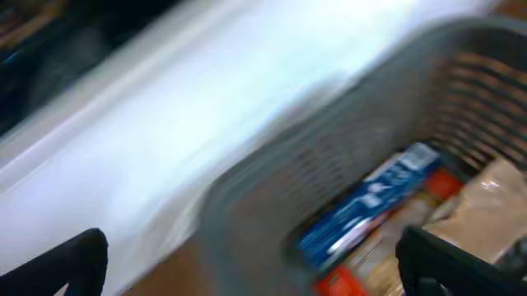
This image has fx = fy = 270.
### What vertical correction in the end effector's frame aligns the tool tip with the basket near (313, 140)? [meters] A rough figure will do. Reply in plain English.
The TCP, moving up or down in the gripper frame to center on the basket near (313, 140), needs to go 0.06 m down.

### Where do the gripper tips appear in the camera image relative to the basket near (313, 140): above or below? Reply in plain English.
In the camera image, the gripper tips are below the basket near (313, 140).

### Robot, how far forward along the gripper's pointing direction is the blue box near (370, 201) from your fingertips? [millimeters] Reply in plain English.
Projected onto the approach axis, the distance from the fingertips to the blue box near (370, 201) comes to 270 mm.

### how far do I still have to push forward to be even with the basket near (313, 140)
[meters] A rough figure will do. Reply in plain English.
The axial distance from the jaws to the basket near (313, 140) is 0.23 m.

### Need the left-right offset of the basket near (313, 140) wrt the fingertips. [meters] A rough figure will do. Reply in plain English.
For the fingers to line up with the basket near (313, 140), the hand should shift 0.06 m to the right.

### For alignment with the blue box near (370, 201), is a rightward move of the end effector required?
Yes

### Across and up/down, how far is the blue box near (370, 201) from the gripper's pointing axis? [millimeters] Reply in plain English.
To line the gripper up with the blue box near (370, 201) in its own frame, it should move 167 mm to the right and 188 mm down.

